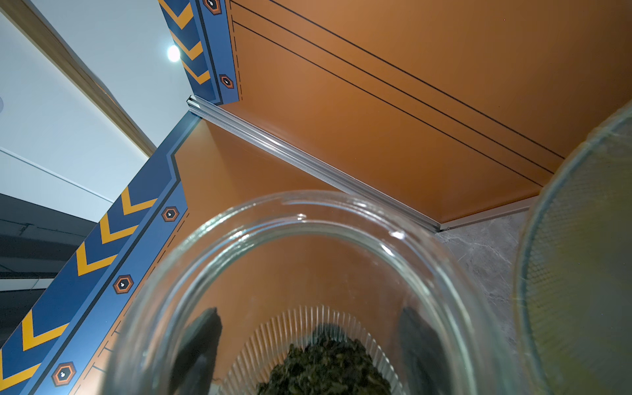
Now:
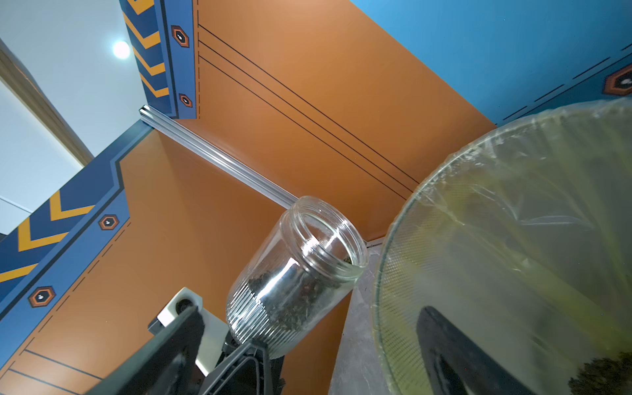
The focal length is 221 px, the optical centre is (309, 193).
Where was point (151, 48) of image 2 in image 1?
[187, 26]
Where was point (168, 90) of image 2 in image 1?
[209, 73]
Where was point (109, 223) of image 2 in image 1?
[170, 215]
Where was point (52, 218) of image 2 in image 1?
[125, 213]
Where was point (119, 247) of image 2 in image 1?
[181, 237]
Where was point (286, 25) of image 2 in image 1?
out of view
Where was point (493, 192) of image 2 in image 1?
out of view
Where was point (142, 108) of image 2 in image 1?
[189, 98]
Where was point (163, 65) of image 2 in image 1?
[200, 44]
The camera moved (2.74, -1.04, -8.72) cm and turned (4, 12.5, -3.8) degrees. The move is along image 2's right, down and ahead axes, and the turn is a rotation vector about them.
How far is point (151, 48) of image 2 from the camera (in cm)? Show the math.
Match in image 1: (187, 26)
Lens distortion: small, but non-square pixels can throw off triangulation
Depth by eye ≈ 56.4 cm
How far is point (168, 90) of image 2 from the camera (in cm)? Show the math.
Match in image 1: (209, 73)
Lens distortion: small, but non-square pixels can throw off triangulation
Depth by eye ≈ 66.5 cm
